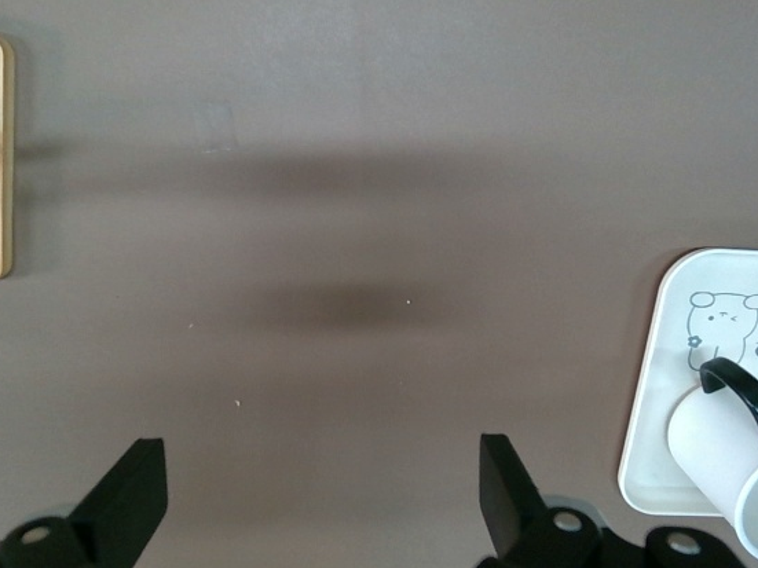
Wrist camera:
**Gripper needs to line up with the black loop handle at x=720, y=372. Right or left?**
right

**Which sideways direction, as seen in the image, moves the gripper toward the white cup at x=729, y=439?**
right

